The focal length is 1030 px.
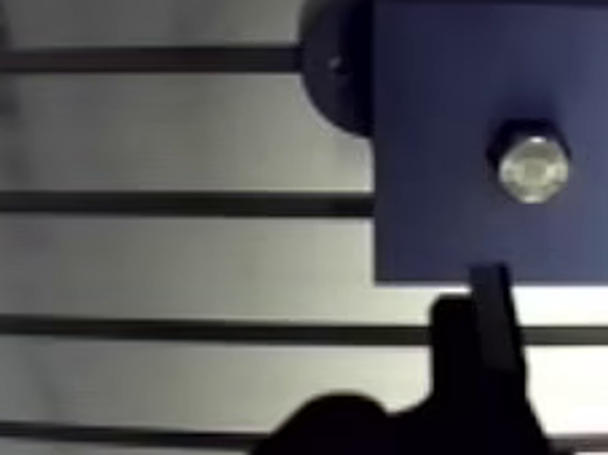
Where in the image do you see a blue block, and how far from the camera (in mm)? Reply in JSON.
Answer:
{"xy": [518, 119], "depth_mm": 238}

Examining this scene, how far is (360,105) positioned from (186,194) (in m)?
0.072

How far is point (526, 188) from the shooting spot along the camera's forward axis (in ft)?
0.785

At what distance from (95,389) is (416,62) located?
7.97 inches

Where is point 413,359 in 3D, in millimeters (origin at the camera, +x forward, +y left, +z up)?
(367, -39, -48)

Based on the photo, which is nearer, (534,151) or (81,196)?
(534,151)

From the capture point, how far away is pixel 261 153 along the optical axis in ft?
1.067

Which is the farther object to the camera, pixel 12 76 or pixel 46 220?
pixel 46 220

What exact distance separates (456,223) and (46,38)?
14.5cm

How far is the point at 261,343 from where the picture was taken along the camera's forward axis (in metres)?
0.361

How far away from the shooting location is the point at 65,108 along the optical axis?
0.323 metres

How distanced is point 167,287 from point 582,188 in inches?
6.30

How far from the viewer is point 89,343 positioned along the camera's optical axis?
0.367 meters

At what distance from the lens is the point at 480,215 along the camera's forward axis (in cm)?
25.0

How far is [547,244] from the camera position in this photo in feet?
0.828

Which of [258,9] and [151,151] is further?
[151,151]

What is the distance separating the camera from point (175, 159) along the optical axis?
0.328 metres

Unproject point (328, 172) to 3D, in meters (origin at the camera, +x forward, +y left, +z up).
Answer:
(0.327, -0.008, 0.017)
